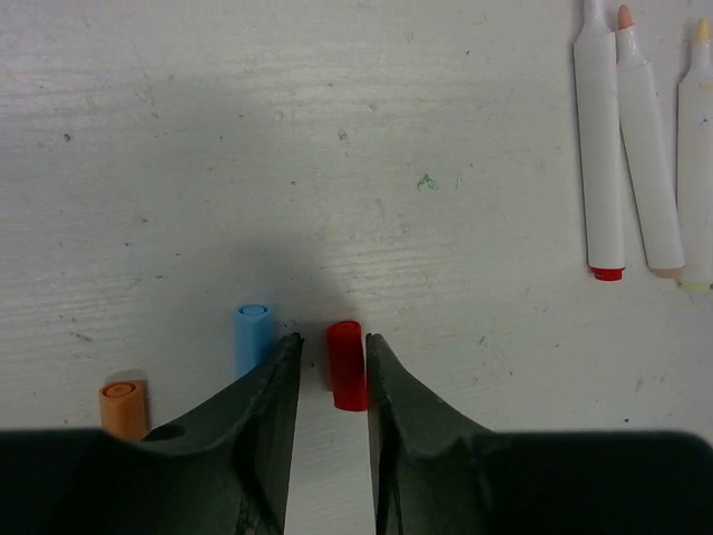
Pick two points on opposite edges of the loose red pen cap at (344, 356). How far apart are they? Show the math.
Real span ≈ 3.3 cm
Edge pixels: (341, 321), (351, 411)
Span in the image = √((351 - 341)² + (411 - 321)²) = 91 px
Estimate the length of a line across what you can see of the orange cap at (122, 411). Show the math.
Real span ≈ 1.4 cm
Edge pixels: (100, 411), (148, 411)
Span in the image = 148 - 100 = 48 px
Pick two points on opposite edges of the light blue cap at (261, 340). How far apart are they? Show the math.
Real span ≈ 1.3 cm
Edge pixels: (236, 341), (276, 340)
Span in the image = √((276 - 236)² + (341 - 340)²) = 40 px
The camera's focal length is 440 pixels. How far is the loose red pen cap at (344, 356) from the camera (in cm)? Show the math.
Distance = focal length · real span / span in the image = 440 · 3.3 / 91 = 16.0 cm
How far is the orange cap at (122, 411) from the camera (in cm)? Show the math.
Distance = focal length · real span / span in the image = 440 · 1.4 / 48 = 12.8 cm
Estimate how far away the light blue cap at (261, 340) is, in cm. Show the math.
Distance = focal length · real span / span in the image = 440 · 1.3 / 40 = 14.3 cm
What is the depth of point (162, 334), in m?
0.136
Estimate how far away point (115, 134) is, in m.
0.117
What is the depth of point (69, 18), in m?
0.108
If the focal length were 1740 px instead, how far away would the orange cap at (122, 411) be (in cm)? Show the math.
Distance = focal length · real span / span in the image = 1740 · 1.4 / 48 = 50.8 cm
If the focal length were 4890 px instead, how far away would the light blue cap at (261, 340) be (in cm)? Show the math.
Distance = focal length · real span / span in the image = 4890 · 1.3 / 40 = 158.9 cm
